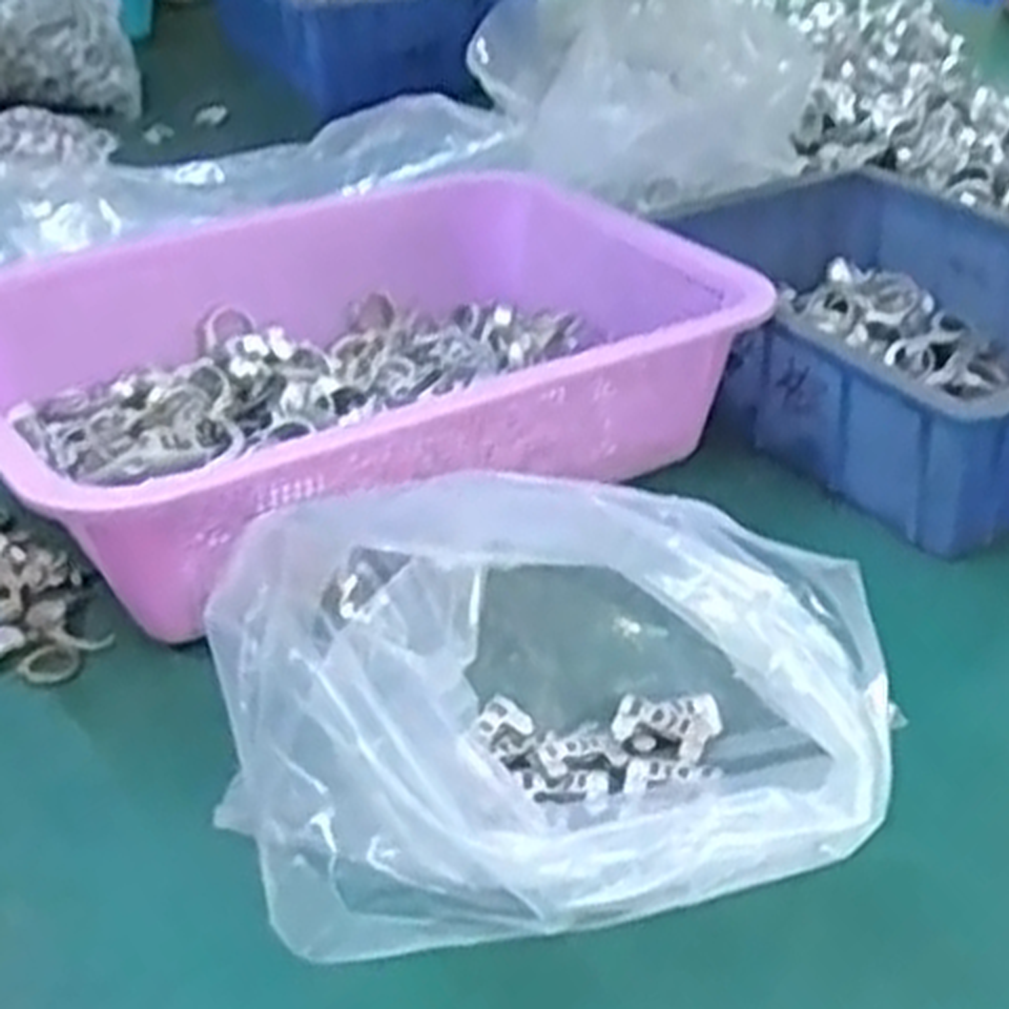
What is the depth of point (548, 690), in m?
0.348
